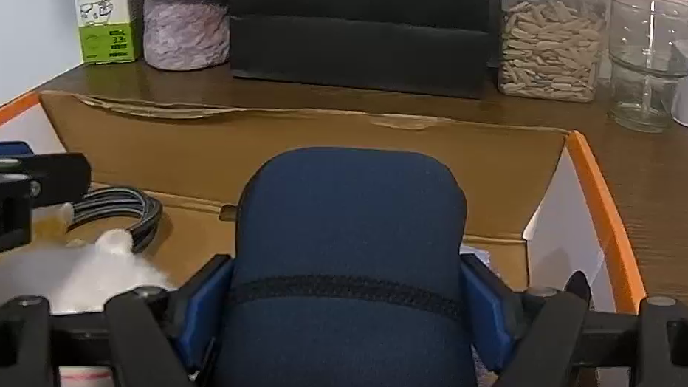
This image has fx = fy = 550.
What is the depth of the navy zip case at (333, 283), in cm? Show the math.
Actual size ≈ 5.5 cm
Edges: (231, 283), (462, 283)
Size in pixels = 462 − 231 = 231 px
Depth = focal length × actual size ÷ size in pixels = 550 × 5.5 ÷ 231 = 13.1 cm
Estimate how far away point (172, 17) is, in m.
0.57
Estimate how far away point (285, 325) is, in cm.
11.1
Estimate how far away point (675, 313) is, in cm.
7.9
